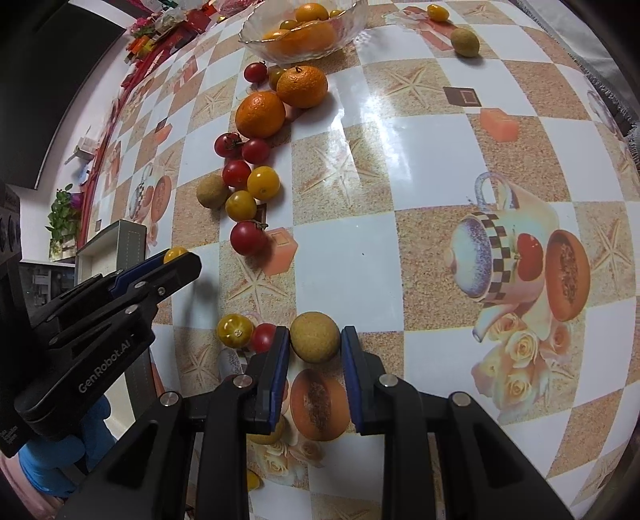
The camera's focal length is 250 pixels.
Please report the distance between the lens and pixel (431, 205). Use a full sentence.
Pixel (431, 205) lies at roughly 4.8 inches from the camera.

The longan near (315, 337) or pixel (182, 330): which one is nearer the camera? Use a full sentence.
Comparing the longan near (315, 337) and pixel (182, 330), the smaller distance from the camera belongs to the longan near (315, 337).

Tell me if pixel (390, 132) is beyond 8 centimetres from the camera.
Yes.

